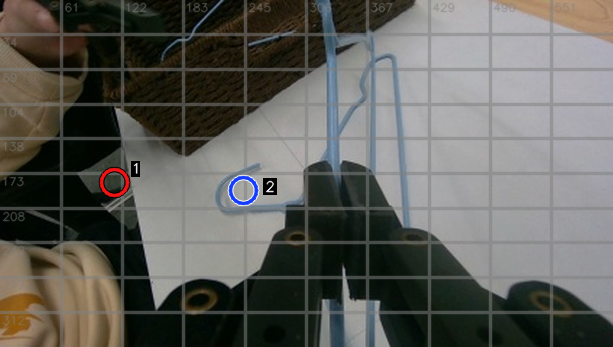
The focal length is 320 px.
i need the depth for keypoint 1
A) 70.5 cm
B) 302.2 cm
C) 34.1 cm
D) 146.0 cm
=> D) 146.0 cm
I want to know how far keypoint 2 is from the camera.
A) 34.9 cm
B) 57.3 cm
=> A) 34.9 cm
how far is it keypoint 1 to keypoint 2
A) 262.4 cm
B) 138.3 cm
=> B) 138.3 cm
